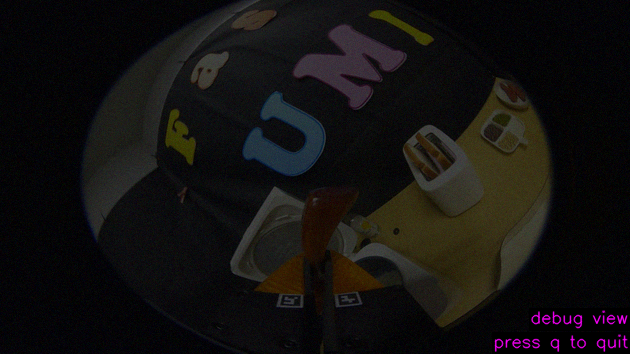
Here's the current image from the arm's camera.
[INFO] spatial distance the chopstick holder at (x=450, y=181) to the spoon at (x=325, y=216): 28 cm.
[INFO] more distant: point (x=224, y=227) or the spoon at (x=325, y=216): Point (x=224, y=227).
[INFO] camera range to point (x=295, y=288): 7 cm.
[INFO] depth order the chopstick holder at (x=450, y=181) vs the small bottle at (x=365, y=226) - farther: The small bottle.
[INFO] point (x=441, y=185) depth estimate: 23 cm.
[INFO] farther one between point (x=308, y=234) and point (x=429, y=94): Point (x=429, y=94).
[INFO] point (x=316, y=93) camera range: 47 cm.
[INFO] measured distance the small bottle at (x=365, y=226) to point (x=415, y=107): 51 cm.
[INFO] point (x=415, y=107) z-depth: 42 cm.
